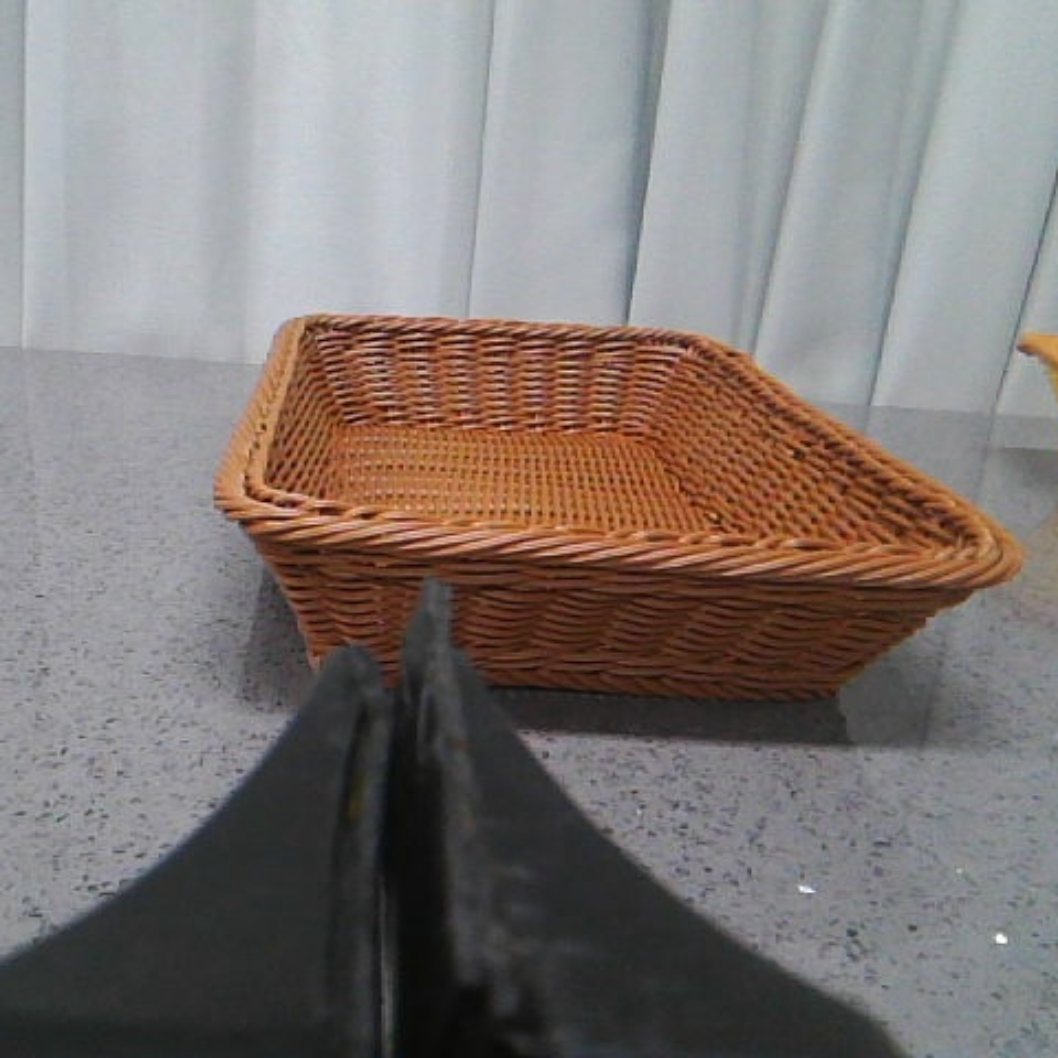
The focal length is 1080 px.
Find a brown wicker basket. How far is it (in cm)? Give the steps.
Position in the image: (605, 552)
Opposite edges: (214, 486), (1009, 533)
Size in the image = √((1009 − 214)² + (533 − 486)²) = 796 px
True size ≈ 24.0 cm
Distance = focal length × true size / size in the image = 1080 × 24.0 / 796 = 32.6 cm
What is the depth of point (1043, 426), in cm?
77.6
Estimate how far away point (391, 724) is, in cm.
11.1
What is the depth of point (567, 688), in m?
0.349
